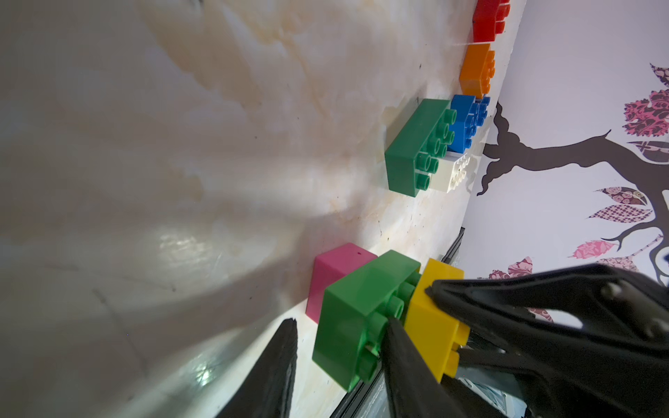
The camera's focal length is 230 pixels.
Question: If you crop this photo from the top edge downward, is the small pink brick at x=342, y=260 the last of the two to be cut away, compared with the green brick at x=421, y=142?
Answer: yes

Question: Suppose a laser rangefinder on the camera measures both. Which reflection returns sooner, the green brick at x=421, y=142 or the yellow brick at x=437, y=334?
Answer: the yellow brick

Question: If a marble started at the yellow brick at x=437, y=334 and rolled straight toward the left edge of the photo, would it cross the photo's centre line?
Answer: yes

